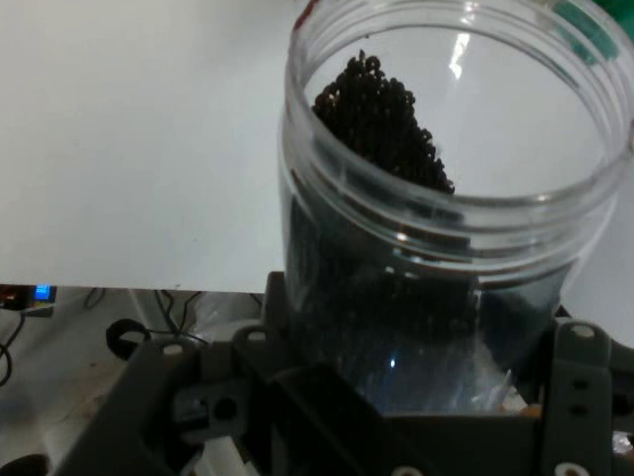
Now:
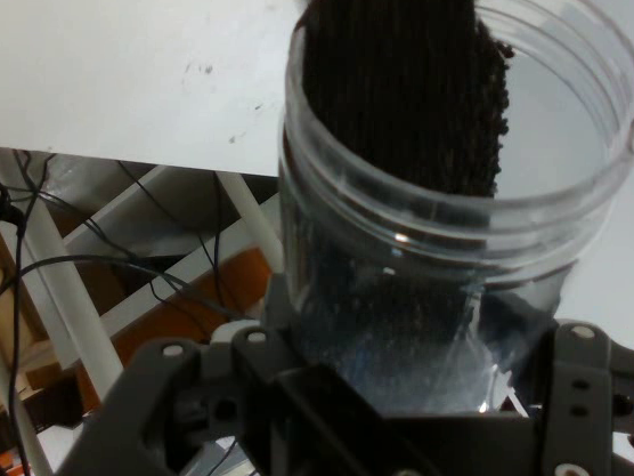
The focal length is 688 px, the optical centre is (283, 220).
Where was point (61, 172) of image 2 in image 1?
[207, 315]
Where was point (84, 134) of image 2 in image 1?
[208, 268]
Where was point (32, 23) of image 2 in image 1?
[149, 165]
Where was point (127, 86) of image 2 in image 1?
[245, 217]
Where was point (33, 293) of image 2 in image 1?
hidden
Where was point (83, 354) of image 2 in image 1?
out of view
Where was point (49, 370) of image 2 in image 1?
out of view
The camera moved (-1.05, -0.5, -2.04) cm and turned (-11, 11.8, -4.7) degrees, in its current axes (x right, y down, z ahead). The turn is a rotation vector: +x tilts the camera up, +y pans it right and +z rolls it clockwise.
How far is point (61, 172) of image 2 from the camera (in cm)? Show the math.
Same point in image 1: (207, 315)
Lens distortion: small
With the camera's turn undone = (207, 315) rotated by (11, -11.8, 4.7) degrees = (56, 170)
Shift in x = 56 − 61 = -5 px, too small to triangulate
Depth ≈ 162.3 cm
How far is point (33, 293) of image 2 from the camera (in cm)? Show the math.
Same point in image 1: hidden, so can't triangulate
Depth ≈ 151.1 cm
